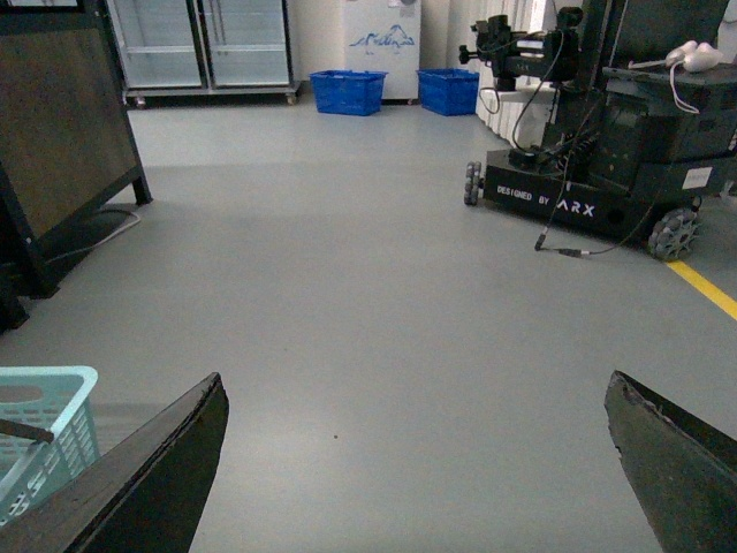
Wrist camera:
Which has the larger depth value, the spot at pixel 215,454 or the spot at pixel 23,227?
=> The spot at pixel 23,227
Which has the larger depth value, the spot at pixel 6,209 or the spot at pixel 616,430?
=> The spot at pixel 6,209
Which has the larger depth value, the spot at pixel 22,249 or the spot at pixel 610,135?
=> The spot at pixel 610,135
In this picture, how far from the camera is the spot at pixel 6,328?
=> 101.6cm
